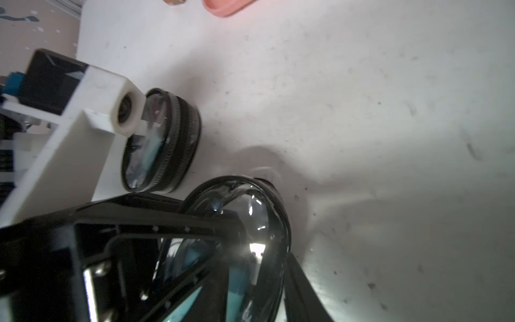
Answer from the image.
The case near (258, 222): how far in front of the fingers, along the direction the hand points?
Roughly 1.9 cm.
